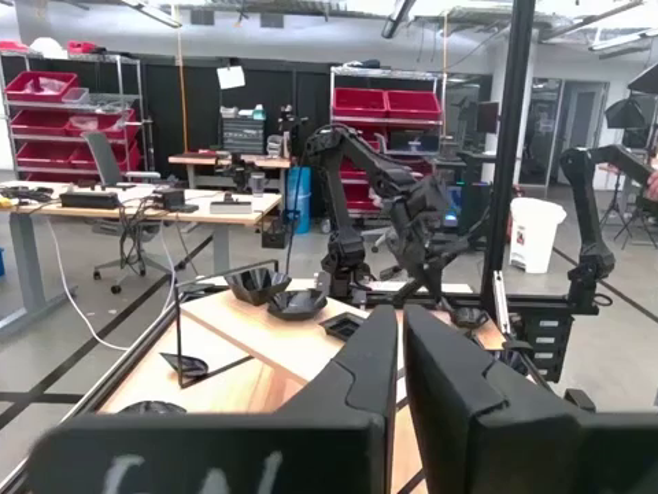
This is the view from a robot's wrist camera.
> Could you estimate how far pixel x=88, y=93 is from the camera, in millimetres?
4527 millimetres
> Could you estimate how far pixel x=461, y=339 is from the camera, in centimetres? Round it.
8 centimetres
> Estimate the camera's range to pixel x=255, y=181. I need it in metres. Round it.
2.68 metres
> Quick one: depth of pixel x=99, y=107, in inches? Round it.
175 inches
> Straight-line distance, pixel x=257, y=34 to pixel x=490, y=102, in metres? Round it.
2.49 metres
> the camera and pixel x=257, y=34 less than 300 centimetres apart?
no
